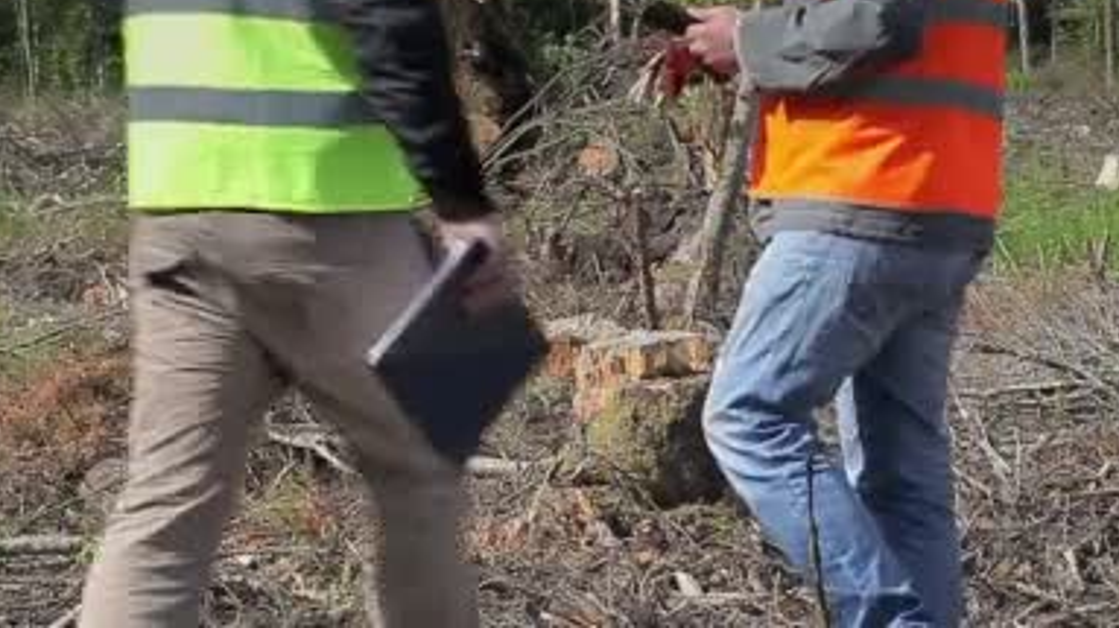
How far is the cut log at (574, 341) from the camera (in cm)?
732.4
